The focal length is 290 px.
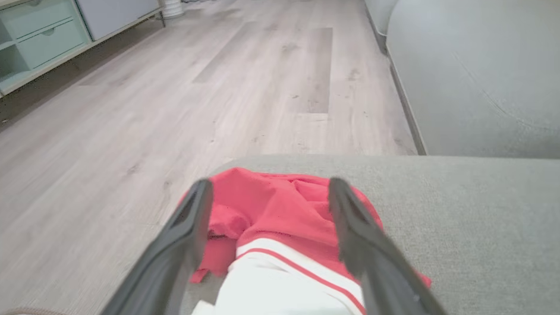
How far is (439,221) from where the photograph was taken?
0.277 m

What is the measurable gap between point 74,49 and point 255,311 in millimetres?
2032

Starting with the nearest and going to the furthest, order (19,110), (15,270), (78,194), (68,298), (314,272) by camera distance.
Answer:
(314,272) < (68,298) < (15,270) < (78,194) < (19,110)

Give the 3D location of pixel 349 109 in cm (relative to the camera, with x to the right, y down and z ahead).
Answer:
(28.2, -19.6, 120.1)

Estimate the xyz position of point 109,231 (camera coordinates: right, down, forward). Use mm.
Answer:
(-479, 209, 789)

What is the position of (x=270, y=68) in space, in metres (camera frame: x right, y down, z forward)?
(-0.051, -0.494, 1.610)

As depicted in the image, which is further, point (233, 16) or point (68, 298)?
point (233, 16)

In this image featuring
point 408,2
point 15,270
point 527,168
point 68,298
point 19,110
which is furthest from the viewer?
point 19,110

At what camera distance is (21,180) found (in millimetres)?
988

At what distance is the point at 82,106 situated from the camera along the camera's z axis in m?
1.424

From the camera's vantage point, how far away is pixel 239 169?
0.260m

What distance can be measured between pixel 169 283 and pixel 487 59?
773 mm

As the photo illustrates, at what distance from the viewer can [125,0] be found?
203.3cm

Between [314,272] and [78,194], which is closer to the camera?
[314,272]

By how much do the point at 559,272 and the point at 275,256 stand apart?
0.224m

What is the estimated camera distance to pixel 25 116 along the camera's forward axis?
4.558 ft

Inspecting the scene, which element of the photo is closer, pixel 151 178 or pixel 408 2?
pixel 151 178

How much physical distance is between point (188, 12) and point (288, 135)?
2.558 metres

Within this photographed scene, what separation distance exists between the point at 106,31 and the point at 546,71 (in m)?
2.217

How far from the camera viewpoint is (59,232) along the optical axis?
2.609ft

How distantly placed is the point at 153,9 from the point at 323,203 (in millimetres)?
2737

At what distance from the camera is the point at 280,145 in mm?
1044

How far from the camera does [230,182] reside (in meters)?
0.261
